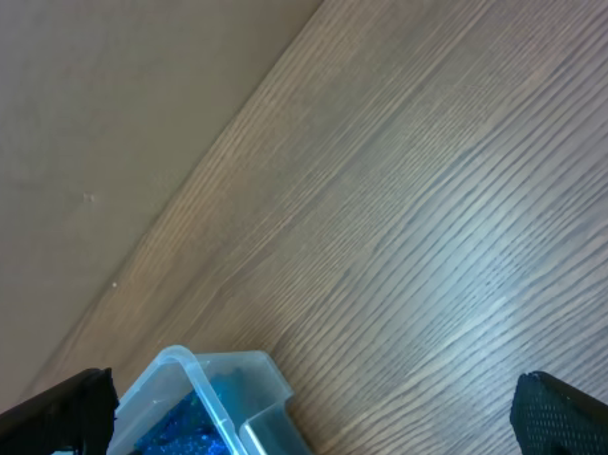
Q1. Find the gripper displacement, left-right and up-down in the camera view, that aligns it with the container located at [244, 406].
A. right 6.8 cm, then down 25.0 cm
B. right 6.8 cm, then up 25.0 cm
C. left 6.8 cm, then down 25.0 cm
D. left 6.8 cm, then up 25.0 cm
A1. C

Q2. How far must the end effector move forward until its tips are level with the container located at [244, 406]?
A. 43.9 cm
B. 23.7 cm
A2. B

